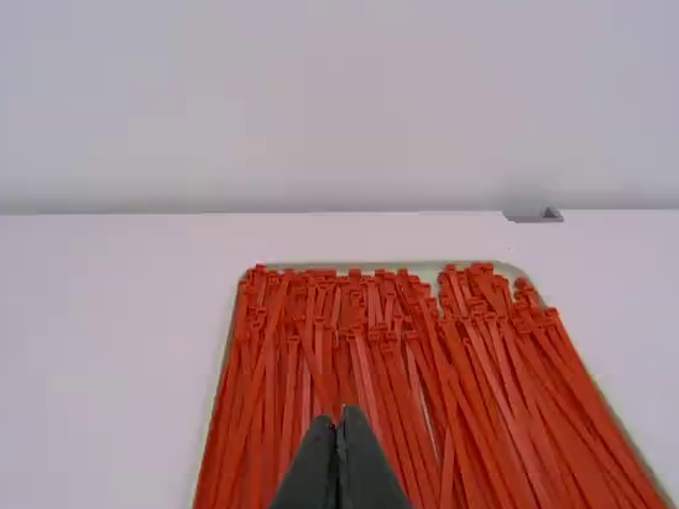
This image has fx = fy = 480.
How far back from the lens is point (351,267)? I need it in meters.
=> 0.453 m
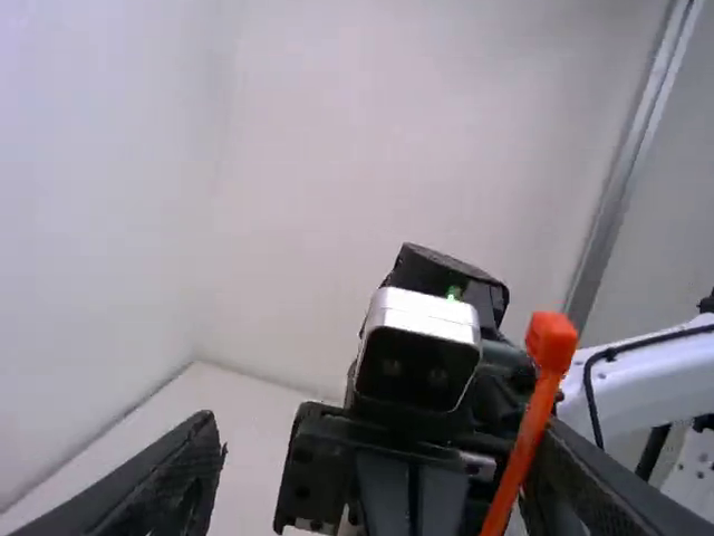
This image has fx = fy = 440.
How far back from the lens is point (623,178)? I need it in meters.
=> 0.807 m
